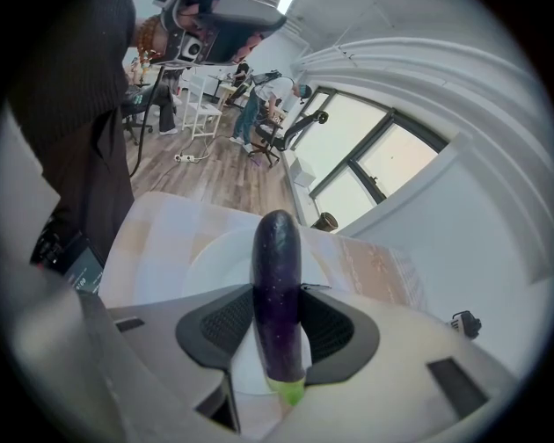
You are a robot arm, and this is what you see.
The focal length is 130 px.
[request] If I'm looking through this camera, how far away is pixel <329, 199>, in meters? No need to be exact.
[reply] 1.9 m
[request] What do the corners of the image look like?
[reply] Dark and rounded off
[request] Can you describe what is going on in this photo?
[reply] A gripper with two dark jaws holds a purple vegetable above a white plate on a table. Someone in dark clothes stands close by on the left, holding a device. Farther back, other people are in a bright room with chairs and large windows.
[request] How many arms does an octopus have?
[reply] Eight
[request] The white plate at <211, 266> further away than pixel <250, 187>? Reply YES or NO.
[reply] NO
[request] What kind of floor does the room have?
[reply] The floor looks like wood planks.
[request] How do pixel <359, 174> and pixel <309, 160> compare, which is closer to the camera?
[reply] Pixel <359, 174>
